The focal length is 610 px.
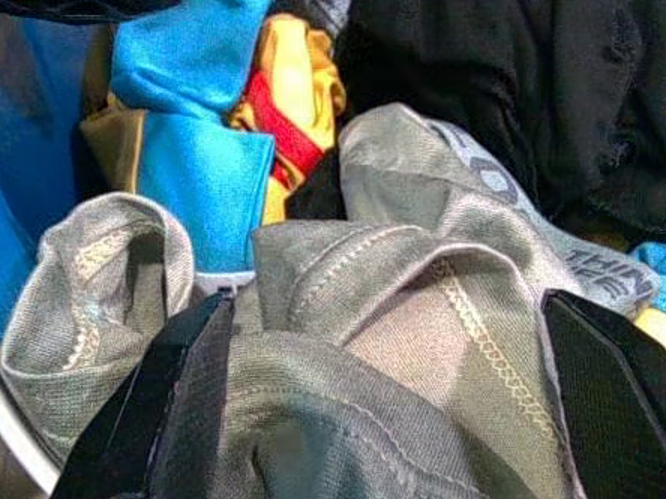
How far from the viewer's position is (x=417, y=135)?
17.3 cm

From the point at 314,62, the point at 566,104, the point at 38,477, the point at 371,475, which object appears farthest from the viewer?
the point at 314,62

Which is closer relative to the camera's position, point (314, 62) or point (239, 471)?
point (239, 471)

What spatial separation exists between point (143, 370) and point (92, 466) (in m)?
0.017

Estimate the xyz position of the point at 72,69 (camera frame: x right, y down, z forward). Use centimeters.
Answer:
(-9.8, -6.8, 22.4)

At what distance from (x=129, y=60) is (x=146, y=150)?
0.032m

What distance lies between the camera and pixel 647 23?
20.3cm

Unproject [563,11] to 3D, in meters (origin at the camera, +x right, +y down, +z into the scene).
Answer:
(0.074, -0.077, 0.195)

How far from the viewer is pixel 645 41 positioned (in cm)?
20.1

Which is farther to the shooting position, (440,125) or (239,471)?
(440,125)

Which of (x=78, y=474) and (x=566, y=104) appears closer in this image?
(x=78, y=474)

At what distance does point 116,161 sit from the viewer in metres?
0.219

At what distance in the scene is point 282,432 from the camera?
0.342 ft

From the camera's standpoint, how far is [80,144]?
9.01 inches

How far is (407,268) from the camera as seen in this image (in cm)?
12.1

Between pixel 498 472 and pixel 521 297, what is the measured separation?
3.2 cm

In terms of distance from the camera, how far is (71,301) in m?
0.117

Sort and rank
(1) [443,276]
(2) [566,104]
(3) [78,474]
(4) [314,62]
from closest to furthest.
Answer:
(3) [78,474], (1) [443,276], (2) [566,104], (4) [314,62]

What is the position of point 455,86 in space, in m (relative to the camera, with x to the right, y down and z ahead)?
(0.041, -0.055, 0.204)

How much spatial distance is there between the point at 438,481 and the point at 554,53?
5.74 inches

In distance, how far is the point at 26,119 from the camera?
7.51 inches

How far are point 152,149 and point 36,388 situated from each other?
0.111m

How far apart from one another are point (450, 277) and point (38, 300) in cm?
8.0
